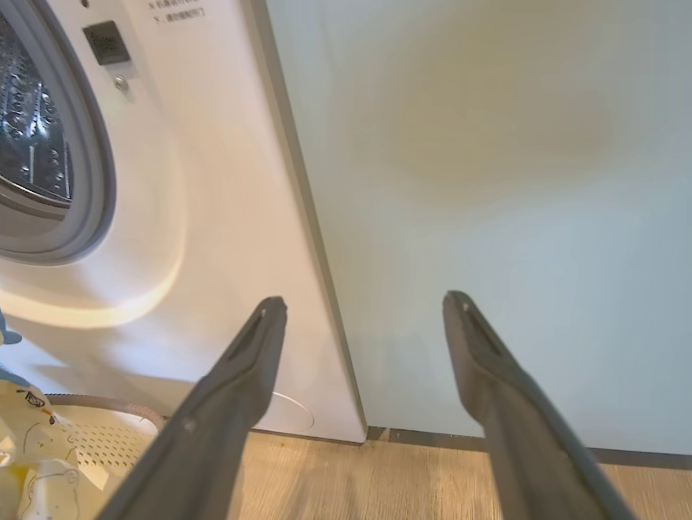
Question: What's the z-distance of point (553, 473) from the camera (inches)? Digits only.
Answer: 2.3

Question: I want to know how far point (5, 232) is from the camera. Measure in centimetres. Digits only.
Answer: 38.2

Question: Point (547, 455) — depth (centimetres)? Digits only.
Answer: 6.2

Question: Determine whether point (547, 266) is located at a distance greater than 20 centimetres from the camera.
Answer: Yes.

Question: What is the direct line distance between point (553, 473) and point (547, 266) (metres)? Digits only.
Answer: 0.211

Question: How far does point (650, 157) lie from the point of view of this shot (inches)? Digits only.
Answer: 7.3

